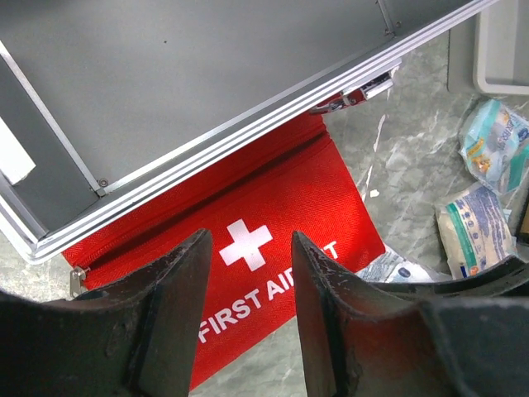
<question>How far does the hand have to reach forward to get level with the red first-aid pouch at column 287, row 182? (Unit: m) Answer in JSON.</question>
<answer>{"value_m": 0.068}</answer>
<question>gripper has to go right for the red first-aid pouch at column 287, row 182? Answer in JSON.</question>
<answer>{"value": true}</answer>
